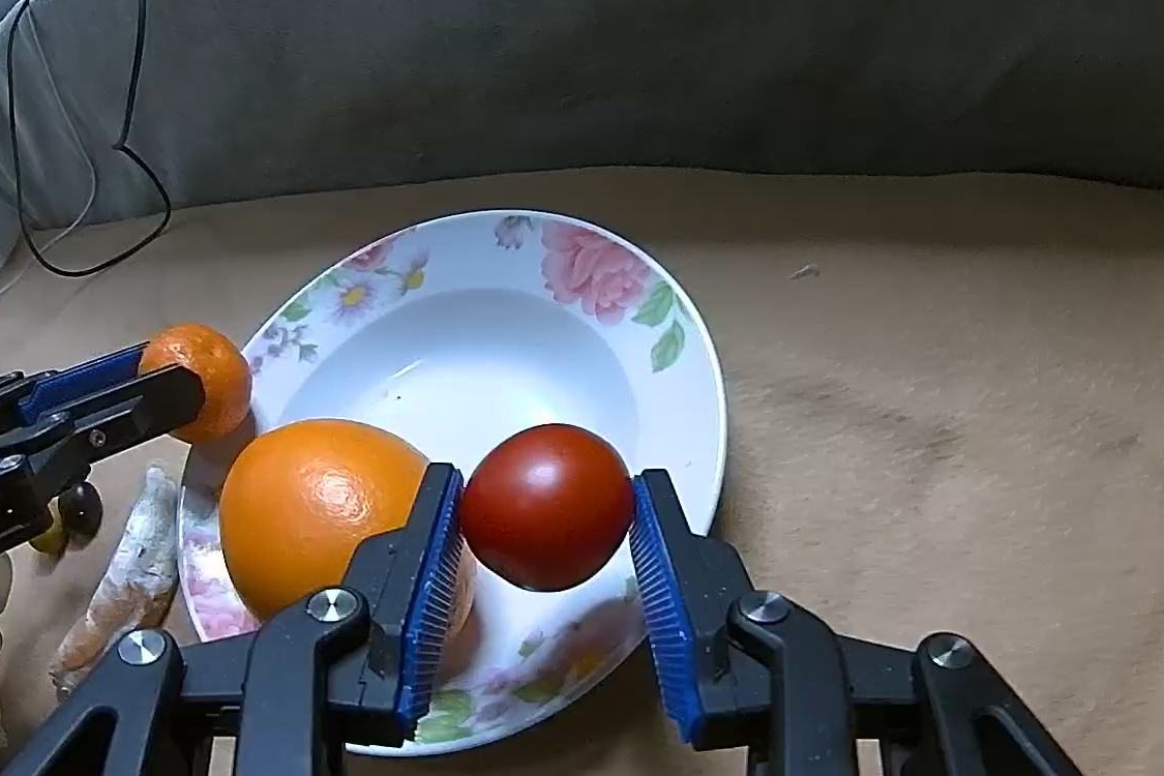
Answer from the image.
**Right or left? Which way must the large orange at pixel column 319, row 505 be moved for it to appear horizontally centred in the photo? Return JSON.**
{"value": "right"}

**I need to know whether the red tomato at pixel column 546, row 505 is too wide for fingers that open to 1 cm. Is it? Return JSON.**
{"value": true}

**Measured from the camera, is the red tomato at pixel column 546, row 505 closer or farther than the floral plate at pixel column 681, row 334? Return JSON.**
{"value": "closer"}

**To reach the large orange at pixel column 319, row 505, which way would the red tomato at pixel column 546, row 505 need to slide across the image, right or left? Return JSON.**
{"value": "left"}

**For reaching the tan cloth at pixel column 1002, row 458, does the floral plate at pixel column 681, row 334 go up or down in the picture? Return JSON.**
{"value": "down"}

